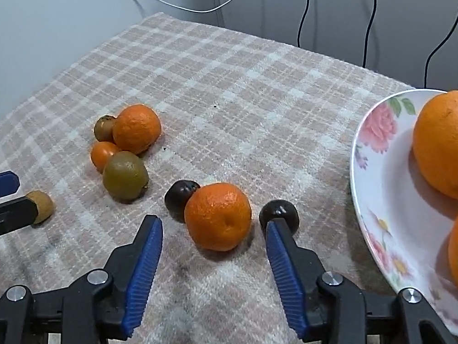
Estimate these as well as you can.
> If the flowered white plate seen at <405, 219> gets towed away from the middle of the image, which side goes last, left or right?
left
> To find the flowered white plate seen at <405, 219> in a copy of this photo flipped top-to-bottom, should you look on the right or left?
right
